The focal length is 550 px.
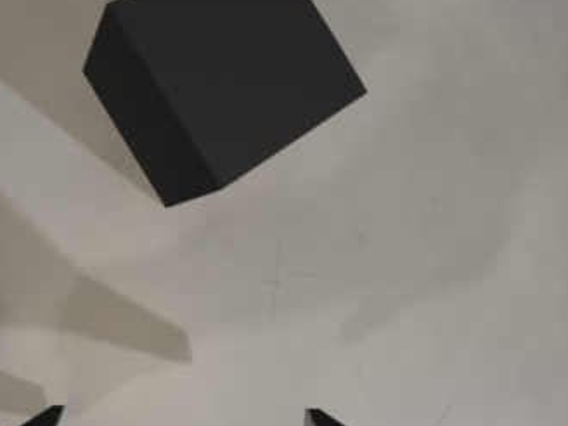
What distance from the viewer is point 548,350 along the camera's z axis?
23.4 centimetres

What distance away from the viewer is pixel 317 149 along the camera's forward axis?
18.4 cm

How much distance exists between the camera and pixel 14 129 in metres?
0.140

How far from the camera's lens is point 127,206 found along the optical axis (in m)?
0.153

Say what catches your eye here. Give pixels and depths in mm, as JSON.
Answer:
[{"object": "block", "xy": [217, 70], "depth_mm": 117}]

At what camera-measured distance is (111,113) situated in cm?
14.8

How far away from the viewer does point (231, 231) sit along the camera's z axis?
0.167 metres

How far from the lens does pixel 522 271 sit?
0.746ft

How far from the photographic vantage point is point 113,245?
15.0cm
